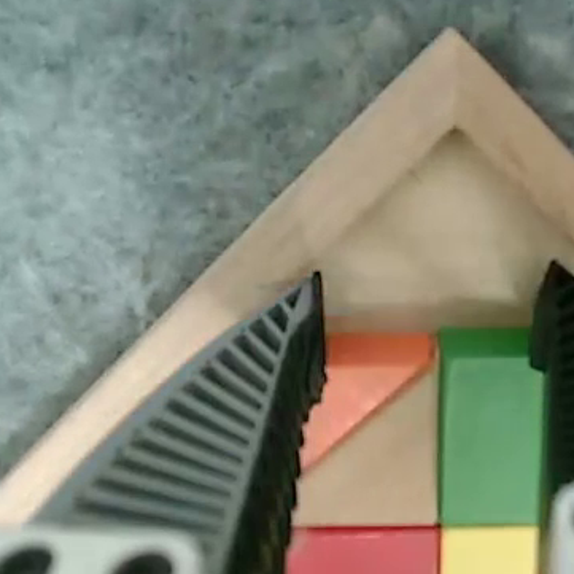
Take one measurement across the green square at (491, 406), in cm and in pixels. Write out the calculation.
Real span ≈ 3.4 cm
Endpoints: (491, 329), (491, 523)
Span in pixels = 523 - 329 = 194 px
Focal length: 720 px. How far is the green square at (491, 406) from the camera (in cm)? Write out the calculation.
Distance from the camera = focal length · real span / span in pixels = 720 · 3.4 / 194 = 12.6 cm
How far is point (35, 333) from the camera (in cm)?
12.5
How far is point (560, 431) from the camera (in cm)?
8.8
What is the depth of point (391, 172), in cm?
11.0
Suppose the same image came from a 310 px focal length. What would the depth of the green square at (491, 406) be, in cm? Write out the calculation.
Distance from the camera = focal length · real span / span in pixels = 310 · 3.4 / 194 = 5.4 cm
